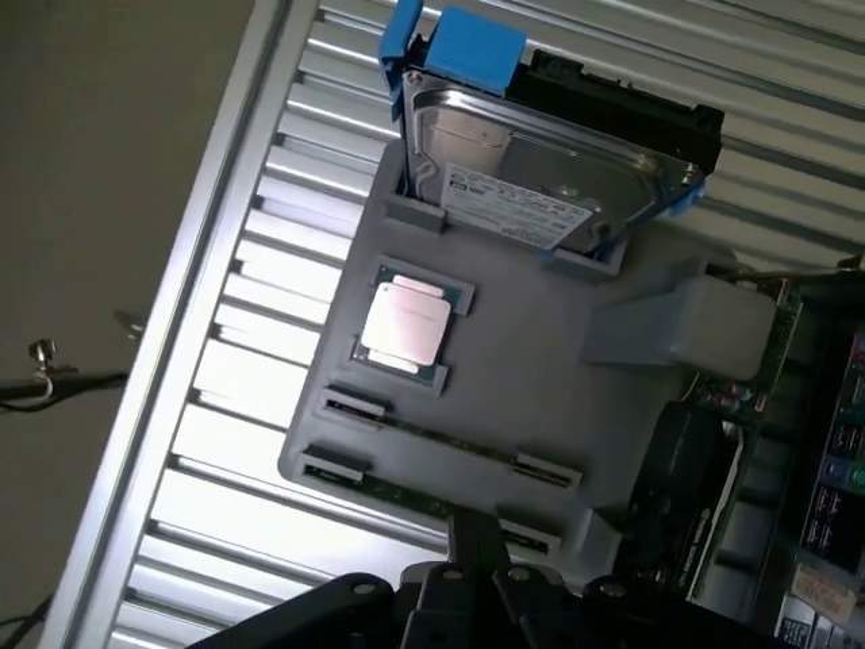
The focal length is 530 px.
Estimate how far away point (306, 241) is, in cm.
31.5
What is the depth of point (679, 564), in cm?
22.9
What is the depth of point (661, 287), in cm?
30.9
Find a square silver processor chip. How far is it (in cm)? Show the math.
Pixel: (407, 321)
Edge pixels: (369, 313), (442, 335)
Size in the image = sqrt((442 - 369)^2 + (335 - 313)^2) = 76 px
True size ≈ 4.1 cm
Depth = focal length * true size / size in the image = 530 * 4.1 / 76 = 28.6 cm
